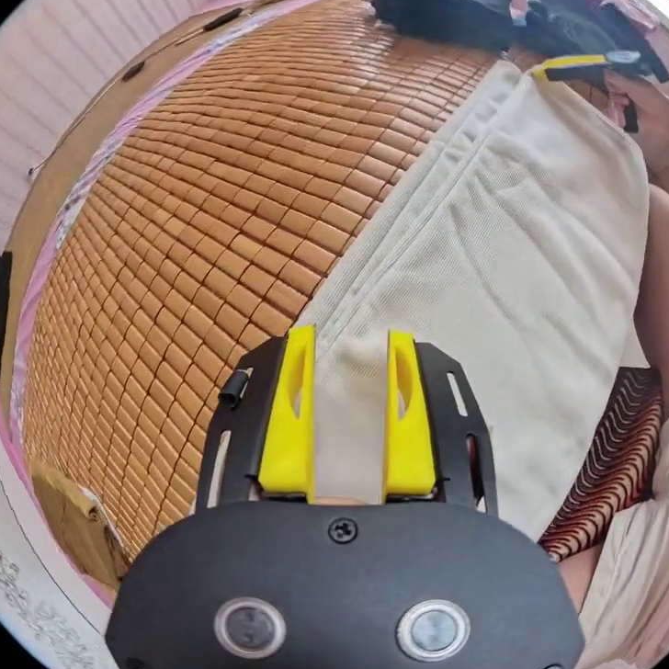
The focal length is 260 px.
Guess how far the spot at pixel <500, 152> is from the lens. Tell me briefly. 21.9 cm from the camera.
i need the depth for the spot at pixel <379, 130>
Tell me briefly. 25.0 cm.
Please tell me the depth of the spot at pixel <180, 327> as seen from the camera. Tell me briefly. That's 26.3 cm.
Depth to the spot at pixel <378, 121>, please. Tell me briefly. It's 25.2 cm away.
From the camera, how far is the spot at pixel <486, 168>? Tell me briefly. Estimated at 21.9 cm.
What's the range from the camera to the spot at pixel <493, 328>? Tell me briefly. Roughly 20.2 cm from the viewpoint.
For the log: distance between the spot at pixel <180, 327> and the spot at pixel <379, 130>? Tell me briefly. roughly 32.6 cm
Estimate the camera's range to the spot at pixel <459, 259>. Tell me briefly. Maybe 21.4 cm.
